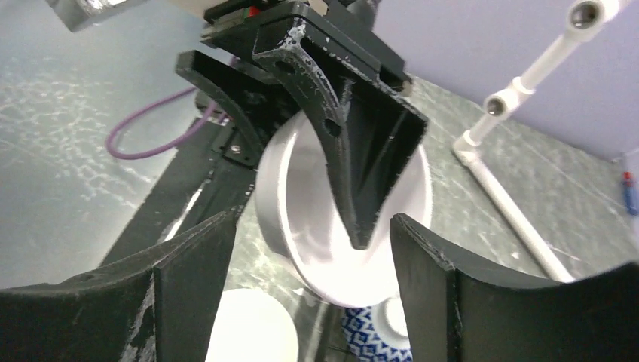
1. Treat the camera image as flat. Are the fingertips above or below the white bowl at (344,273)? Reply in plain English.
In the camera image, the fingertips are above the white bowl at (344,273).
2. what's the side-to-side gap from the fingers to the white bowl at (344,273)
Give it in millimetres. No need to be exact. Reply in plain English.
Roughly 17 mm right.
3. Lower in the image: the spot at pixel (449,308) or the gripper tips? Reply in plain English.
In the image, the spot at pixel (449,308) appears lower than the gripper tips.
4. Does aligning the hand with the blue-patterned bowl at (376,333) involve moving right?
yes
